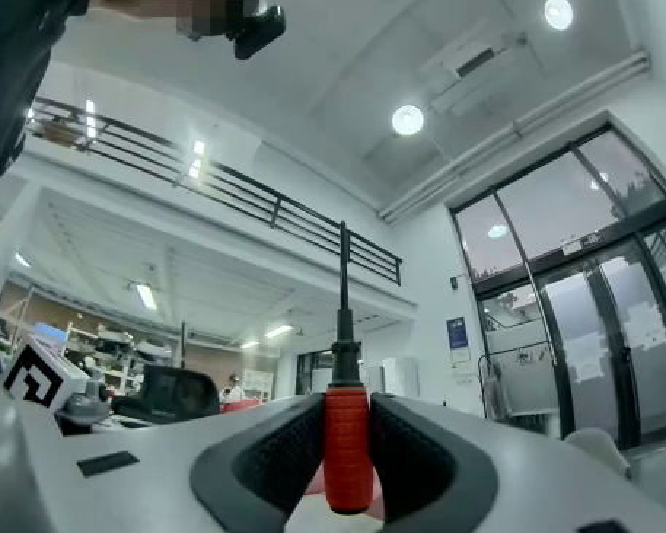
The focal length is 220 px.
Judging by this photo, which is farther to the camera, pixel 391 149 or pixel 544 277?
pixel 391 149

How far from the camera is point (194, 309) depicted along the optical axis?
402.4 cm

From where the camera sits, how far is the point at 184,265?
279.8cm

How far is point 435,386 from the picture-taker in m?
2.852

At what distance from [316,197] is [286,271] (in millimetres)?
1903

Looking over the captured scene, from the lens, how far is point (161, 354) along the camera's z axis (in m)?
1.547

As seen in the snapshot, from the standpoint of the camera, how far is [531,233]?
106.94 inches

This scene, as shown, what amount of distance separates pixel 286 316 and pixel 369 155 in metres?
3.840

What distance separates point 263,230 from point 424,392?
3290 mm

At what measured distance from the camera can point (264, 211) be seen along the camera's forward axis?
2.879 m

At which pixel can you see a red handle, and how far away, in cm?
(347, 446), 8.8 cm

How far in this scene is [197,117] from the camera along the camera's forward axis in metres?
3.320

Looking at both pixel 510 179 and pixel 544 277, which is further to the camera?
pixel 510 179

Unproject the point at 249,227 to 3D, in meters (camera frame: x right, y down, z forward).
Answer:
(-0.928, -0.437, 2.395)

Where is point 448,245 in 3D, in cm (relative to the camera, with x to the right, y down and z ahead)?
(205.5, -40.3, 364.2)

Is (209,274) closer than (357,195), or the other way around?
(209,274)

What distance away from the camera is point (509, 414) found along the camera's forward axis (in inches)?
77.86

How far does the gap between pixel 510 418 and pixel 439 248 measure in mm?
2981
